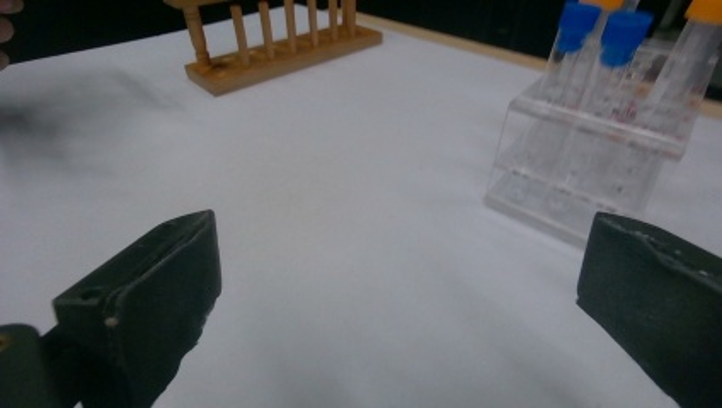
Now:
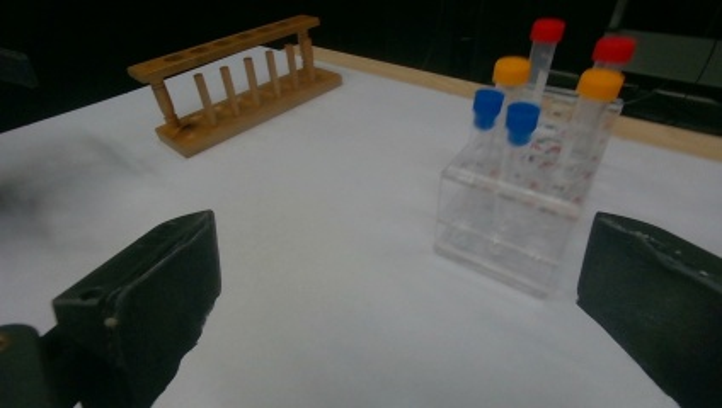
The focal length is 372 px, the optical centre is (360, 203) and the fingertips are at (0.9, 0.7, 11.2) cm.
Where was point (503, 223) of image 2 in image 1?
[576, 165]
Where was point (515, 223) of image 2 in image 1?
[591, 165]
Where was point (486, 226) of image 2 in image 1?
[553, 170]
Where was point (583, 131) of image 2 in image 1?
[687, 61]
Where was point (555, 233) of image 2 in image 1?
[644, 175]
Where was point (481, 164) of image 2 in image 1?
[559, 93]
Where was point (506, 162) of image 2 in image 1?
[592, 90]
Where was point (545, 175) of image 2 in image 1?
[639, 107]
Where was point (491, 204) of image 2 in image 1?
[565, 142]
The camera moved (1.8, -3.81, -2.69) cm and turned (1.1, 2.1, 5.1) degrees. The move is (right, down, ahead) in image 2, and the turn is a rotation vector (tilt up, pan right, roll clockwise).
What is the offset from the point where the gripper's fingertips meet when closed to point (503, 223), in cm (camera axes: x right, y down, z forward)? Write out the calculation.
Same point in image 1: (576, 165)
Lens distortion: small
Corrected for the turn = (576, 165) rotated by (-1.1, -2.1, -5.1) degrees = (554, 155)
Disparity in y = 155 - 223 = -68 px
Pixels from centre = 155 - 203 = -48 px
Depth = (focal length * move down - pixels from centre * move ahead) / disparity = (372 * (-3.81) - (-48) * (-2.69)) / (-68) = (-1417.32 - 129.12) / (-68) = -1546.44 / (-68) = 22.7 cm
Right of the camera = (x - centre x) * depth / focal length = (503 - 360) * 22.7 / 372 = 8.7 cm
Down from the camera = (y - centre y) * depth / focal length = (223 - 203) * 22.7 / 372 = 1.2 cm
Offset = (right, down, depth) - fingertips = (8.7, 1.2, 22.7) - (0.9, 0.7, 11.2) = (7.8, 0.5, 11.5) cm
Would closing now pinch that exact spot? no
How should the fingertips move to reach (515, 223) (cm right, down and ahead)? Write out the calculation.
Same point in image 1: (591, 165)
Lens distortion: small
Corrected for the turn = (591, 165) rotated by (-1.1, -2.1, -5.1) degrees = (568, 154)
Disparity in y = 154 - 223 = -69 px
Pixels from centre = 154 - 203 = -49 px
Depth = (focal length * move down - pixels from centre * move ahead) / disparity = (372 * (-3.81) - (-49) * (-2.69)) / (-69) = (-1417.32 - 131.81) / (-69) = -1549.13 / (-69) = 22.5 cm
Right of the camera = (x - centre x) * depth / focal length = (515 - 360) * 22.5 / 372 = 9.4 cm
Down from the camera = (y - centre y) * depth / focal length = (223 - 203) * 22.5 / 372 = 1.2 cm
Offset = (right, down, depth) - fingertips = (9.4, 1.2, 22.5) - (0.9, 0.7, 11.2) = (8.5, 0.5, 11.3) cm
Would closing now pinch that exact spot? no
